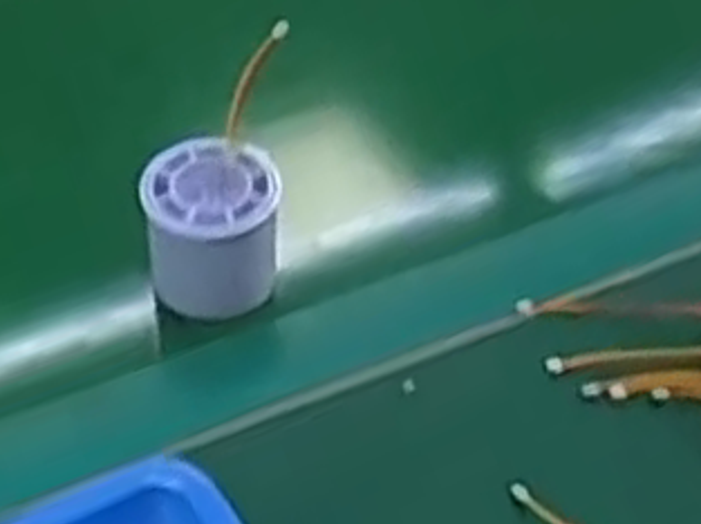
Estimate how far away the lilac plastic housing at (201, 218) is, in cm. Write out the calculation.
Edge pixels: (209, 137), (209, 322)
Physical size ~ 7.6 cm
Apparent size = 322 - 137 = 185 px
Focal length ~ 1450 px
Depth = focal length * physical size / apparent size = 1450 * 7.6 / 185 = 59.6 cm
